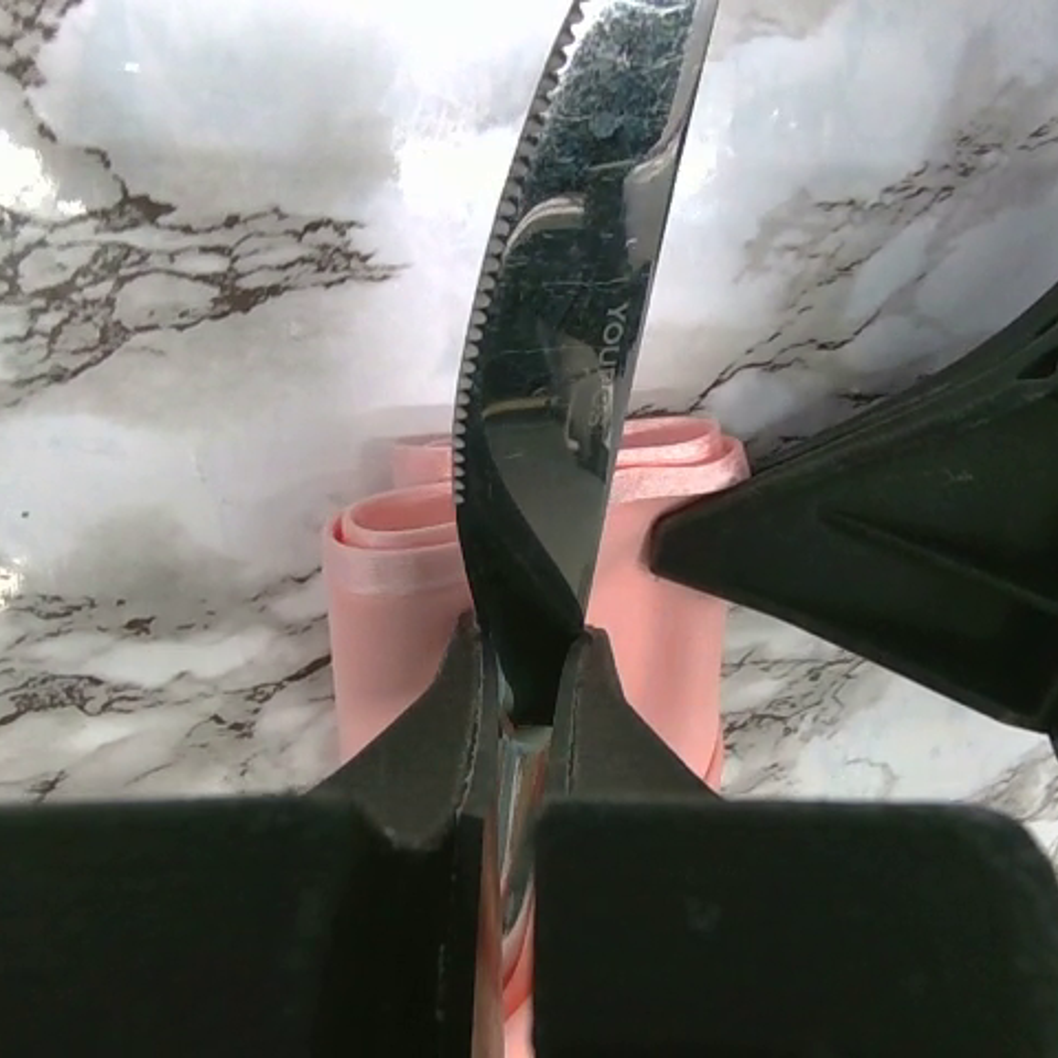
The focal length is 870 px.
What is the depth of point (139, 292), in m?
0.137
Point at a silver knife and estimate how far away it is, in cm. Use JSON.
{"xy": [587, 197], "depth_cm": 9.4}
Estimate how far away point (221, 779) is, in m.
0.171
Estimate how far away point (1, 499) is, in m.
0.139
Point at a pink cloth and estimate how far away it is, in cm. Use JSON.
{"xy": [395, 578], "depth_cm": 14.8}
